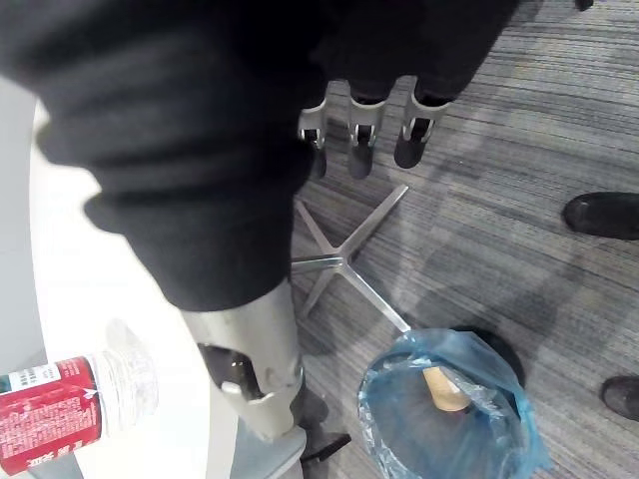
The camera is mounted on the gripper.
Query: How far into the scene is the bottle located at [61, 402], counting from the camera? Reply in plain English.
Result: The estimated depth of the bottle located at [61, 402] from the camera is 6.9 inches.
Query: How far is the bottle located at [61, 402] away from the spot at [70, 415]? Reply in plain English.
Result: The real-world distance between the bottle located at [61, 402] and the spot at [70, 415] is approximately 0.4 inches.
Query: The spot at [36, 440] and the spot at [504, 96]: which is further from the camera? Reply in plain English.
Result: When the spot at [36, 440] and the spot at [504, 96] are compared by camera distance, the farther is the spot at [504, 96].
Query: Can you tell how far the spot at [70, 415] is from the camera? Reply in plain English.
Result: The spot at [70, 415] is at a depth of 6.9 inches.
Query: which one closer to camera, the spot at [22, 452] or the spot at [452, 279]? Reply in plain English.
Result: Depth-wise, of the spot at [22, 452] and the spot at [452, 279], the nearer is the spot at [22, 452].
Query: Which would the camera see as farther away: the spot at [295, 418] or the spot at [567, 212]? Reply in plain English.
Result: Depth comparison of the spot at [295, 418] and the spot at [567, 212]: the farther is the spot at [567, 212].
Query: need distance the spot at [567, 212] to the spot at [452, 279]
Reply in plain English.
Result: The distance separating the spot at [567, 212] and the spot at [452, 279] is roughly 8.6 inches.
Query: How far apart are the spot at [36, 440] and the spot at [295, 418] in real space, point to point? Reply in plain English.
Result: The distance from the spot at [36, 440] to the spot at [295, 418] is 6.7 inches.
